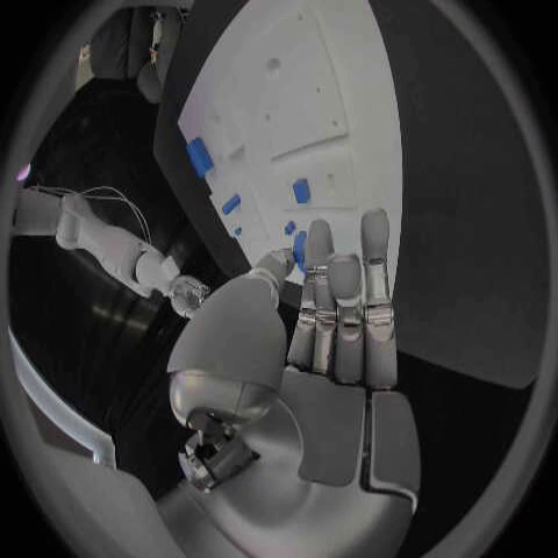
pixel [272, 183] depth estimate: 215 mm
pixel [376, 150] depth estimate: 113 mm
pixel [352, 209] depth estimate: 169 mm
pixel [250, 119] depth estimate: 160 mm
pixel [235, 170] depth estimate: 244 mm
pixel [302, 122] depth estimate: 130 mm
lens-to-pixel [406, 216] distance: 134 mm
